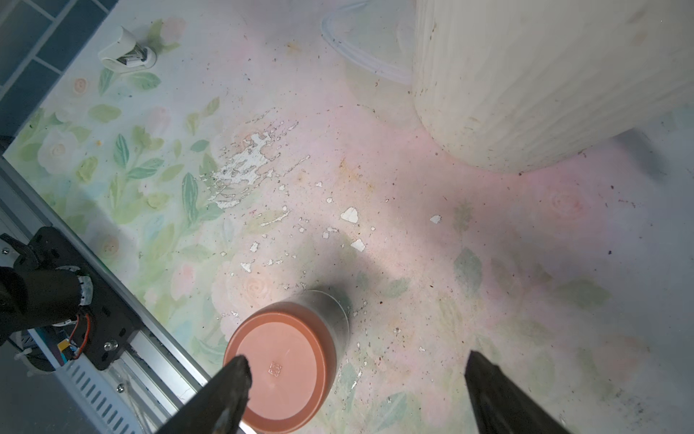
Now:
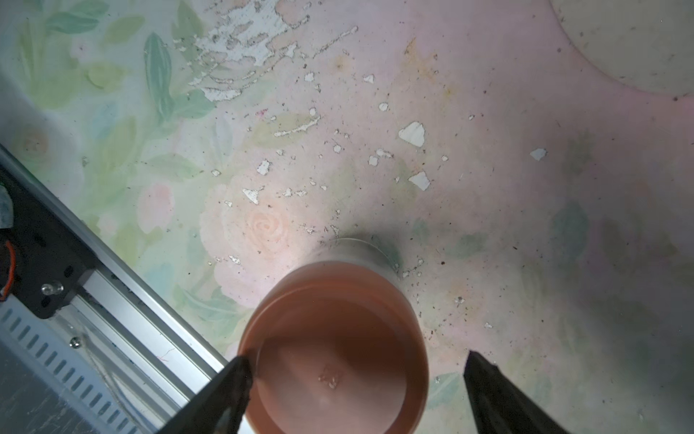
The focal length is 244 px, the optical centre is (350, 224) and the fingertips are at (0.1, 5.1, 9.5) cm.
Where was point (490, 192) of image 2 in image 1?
[407, 248]
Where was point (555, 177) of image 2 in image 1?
[450, 233]
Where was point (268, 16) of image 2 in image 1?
[255, 155]
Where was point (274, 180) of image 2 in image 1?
[261, 255]
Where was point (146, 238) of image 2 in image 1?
[175, 303]
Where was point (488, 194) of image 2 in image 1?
[405, 249]
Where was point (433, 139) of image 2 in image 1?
[364, 217]
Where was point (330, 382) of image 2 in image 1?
[275, 373]
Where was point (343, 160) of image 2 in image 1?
[305, 236]
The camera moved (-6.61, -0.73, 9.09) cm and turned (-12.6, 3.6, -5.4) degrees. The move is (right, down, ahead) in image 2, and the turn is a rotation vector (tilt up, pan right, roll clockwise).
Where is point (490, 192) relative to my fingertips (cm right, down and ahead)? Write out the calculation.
In image 1: (407, 248)
Lens distortion: small
Corrected for the turn = (407, 248) rotated by (12.6, -3.6, 5.4) degrees = (391, 199)
Shift in x = 391 - 490 = -99 px
Pixels from centre = 391 - 350 = 41 px
Depth = (focal length * move right - pixels from centre * move ahead) / shift = (244 * (-6.61) - 41 * 9.09) / (-99) = (-1612.84 - 372.69) / (-99) = -1985.53 / (-99) = 20.1 cm
Right of the camera = (x - centre x) * depth / focal length = (490 - 350) * 20.1 / 244 = 11.5 cm
Down from the camera = (y - centre y) * depth / focal length = (192 - 224) * 20.1 / 244 = -2.6 cm
Offset = (right, down, depth) - fingertips = (11.5, -2.6, 20.1) - (0.1, 5.1, 9.5) = (11.4, -7.7, 10.6) cm
Would closing now pinch that exact spot? no
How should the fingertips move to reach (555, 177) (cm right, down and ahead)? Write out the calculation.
In image 1: (450, 233)
Lens distortion: small
Corrected for the turn = (450, 233) rotated by (12.6, -3.6, 5.4) degrees = (435, 188)
Shift in x = 435 - 555 = -120 px
Pixels from centre = 435 - 350 = 85 px
Depth = (focal length * move right - pixels from centre * move ahead) / shift = (244 * (-6.61) - 85 * 9.09) / (-120) = (-1612.84 - 772.65) / (-120) = -2385.49 / (-120) = 19.9 cm
Right of the camera: about 16.8 cm
Down from the camera: about -3.6 cm
Offset = (right, down, depth) - fingertips = (16.8, -3.6, 19.9) - (0.1, 5.1, 9.5) = (16.7, -8.7, 10.4) cm
Would closing now pinch that exact spot? no
